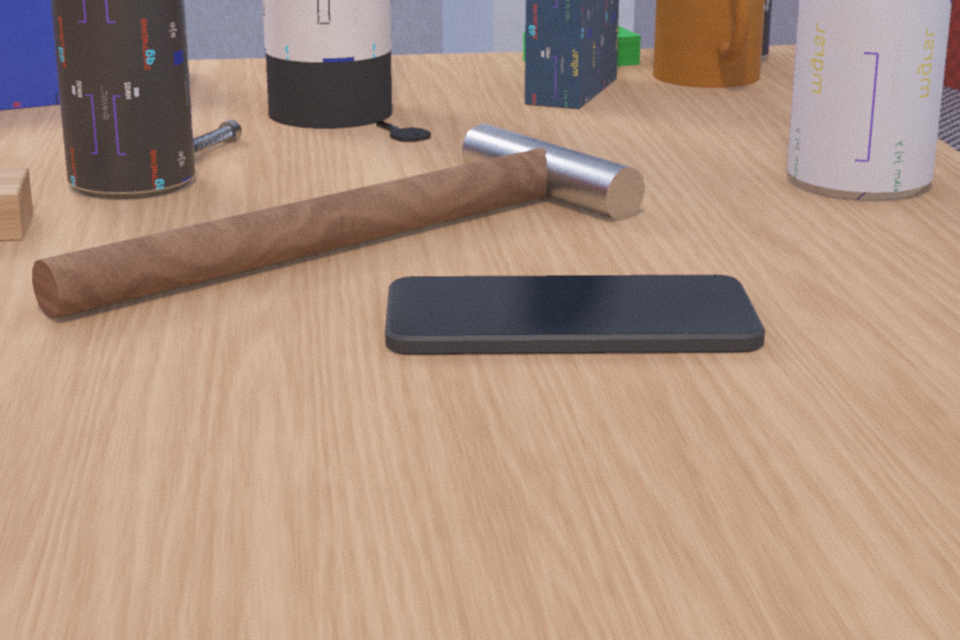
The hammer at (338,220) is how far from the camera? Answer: 0.742 m
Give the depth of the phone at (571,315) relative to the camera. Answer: 0.656 m
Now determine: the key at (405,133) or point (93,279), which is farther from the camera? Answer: the key at (405,133)
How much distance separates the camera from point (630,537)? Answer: 0.501 m
